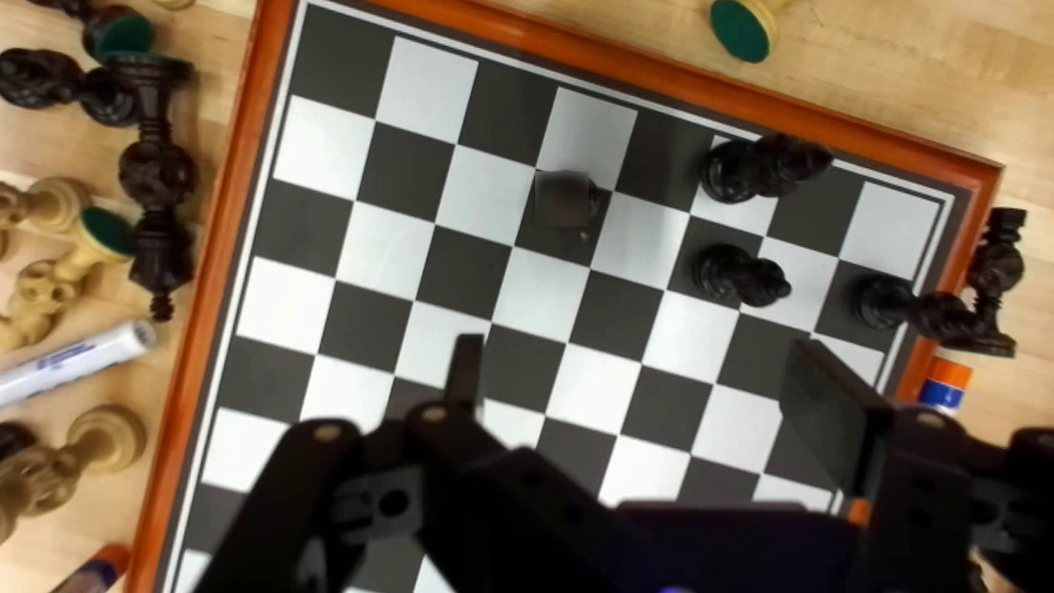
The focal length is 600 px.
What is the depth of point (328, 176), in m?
0.290
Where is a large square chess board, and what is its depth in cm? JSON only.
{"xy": [397, 256], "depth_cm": 29.7}
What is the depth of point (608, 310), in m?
0.304
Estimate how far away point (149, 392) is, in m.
0.311
